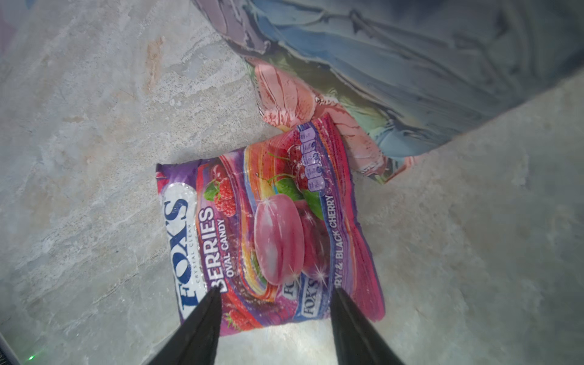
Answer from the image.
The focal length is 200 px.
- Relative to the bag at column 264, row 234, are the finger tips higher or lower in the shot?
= lower
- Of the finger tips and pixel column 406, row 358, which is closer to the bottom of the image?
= pixel column 406, row 358
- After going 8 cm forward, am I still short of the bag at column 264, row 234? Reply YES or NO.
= NO
